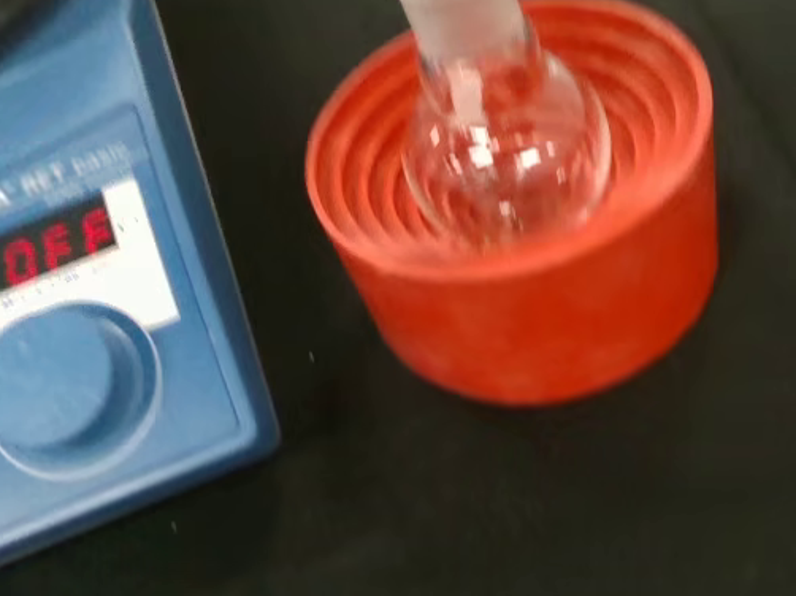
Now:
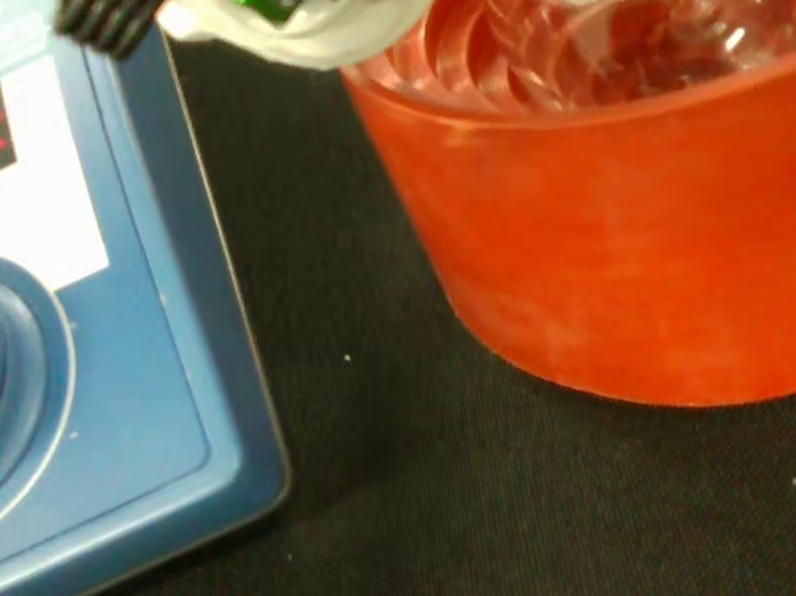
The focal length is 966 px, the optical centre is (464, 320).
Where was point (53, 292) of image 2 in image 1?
[144, 329]
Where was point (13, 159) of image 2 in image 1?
[115, 245]
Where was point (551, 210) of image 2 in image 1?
[428, 309]
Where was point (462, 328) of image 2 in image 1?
[383, 343]
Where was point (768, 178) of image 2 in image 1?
[535, 306]
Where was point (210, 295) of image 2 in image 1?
[235, 332]
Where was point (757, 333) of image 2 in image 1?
[539, 371]
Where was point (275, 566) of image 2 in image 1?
[269, 483]
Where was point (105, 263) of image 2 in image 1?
[176, 315]
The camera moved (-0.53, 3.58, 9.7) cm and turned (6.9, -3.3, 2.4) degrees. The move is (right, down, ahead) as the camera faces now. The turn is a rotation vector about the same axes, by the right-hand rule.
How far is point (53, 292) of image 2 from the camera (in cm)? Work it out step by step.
Same point in image 1: (144, 329)
Lens distortion: small
Corrected for the turn = (144, 329) rotated by (-6.9, 3.3, -2.4) degrees = (205, 457)
Disparity in y = 457 - 292 = 165 px
Pixels from centre = 457 - 320 = 137 px
Depth = (focal length × move down - pixels from centre × move ahead) / disparity = (966 × 3.58 - 137 × 9.7) / 165 = (3458.28 - 1328.9) / 165 = 2129.38 / 165 = 12.9 cm
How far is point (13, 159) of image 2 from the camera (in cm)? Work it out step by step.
Same point in image 1: (115, 245)
Lens distortion: small
Corrected for the turn = (115, 245) rotated by (-6.9, 3.3, -2.4) degrees = (177, 375)
Disparity in y = 375 - 159 = 216 px
Pixels from centre = 375 - 320 = 55 px
Depth = (focal length × move down - pixels from centre × move ahead) / disparity = (966 × 3.58 - 55 × 9.7) / 216 = (3458.28 - 533.5) / 216 = 2924.78 / 216 = 13.5 cm
